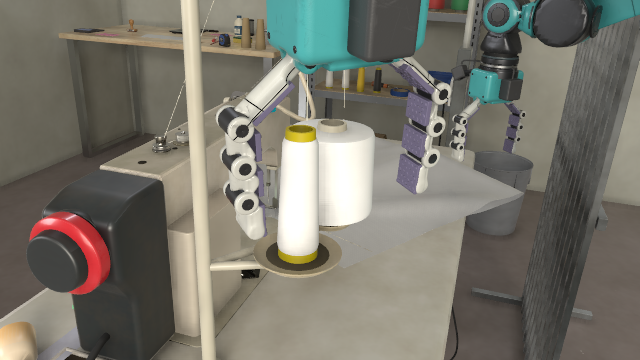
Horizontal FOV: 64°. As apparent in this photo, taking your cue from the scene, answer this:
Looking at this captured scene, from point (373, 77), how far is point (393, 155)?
2.007 metres

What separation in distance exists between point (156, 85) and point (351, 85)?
153.5 cm

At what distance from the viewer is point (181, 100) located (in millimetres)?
3752

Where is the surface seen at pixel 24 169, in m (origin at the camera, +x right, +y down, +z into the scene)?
(-1.758, -0.062, 3.064)

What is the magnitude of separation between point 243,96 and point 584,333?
1.643 meters

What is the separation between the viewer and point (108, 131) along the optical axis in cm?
370.9

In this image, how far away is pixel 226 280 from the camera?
728 mm

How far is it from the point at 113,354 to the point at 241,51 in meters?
2.319

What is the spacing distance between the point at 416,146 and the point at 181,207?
381 mm

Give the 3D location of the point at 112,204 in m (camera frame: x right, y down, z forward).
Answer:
(-0.216, 0.026, 0.537)

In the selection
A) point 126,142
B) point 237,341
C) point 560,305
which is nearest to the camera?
point 237,341

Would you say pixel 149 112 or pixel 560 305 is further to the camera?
pixel 149 112

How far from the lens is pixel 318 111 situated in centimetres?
344.4

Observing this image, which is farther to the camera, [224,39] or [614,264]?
[224,39]

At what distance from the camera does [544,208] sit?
1835mm

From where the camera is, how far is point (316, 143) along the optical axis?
0.505m

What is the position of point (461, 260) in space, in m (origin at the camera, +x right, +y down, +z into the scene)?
(0.649, 0.369, 2.363)

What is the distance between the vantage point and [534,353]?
5.178 ft

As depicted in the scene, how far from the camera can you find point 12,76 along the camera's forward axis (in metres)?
2.890

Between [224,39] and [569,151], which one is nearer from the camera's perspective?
[569,151]

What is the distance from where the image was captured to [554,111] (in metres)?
2.982

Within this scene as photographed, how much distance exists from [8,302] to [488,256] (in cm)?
202.1

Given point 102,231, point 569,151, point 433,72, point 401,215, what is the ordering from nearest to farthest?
point 102,231 < point 401,215 < point 569,151 < point 433,72
